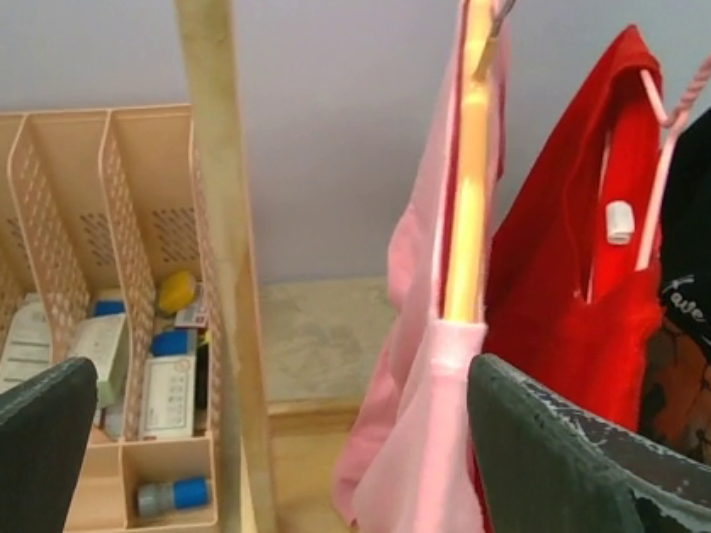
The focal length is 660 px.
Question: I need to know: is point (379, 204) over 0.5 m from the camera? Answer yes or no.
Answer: Yes.

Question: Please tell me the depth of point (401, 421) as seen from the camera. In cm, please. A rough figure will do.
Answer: Estimated at 28 cm.

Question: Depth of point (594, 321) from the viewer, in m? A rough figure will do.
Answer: Depth: 0.33 m.

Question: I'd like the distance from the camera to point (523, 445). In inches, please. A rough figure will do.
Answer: Looks like 4 in.

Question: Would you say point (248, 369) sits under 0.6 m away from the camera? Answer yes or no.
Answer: Yes.

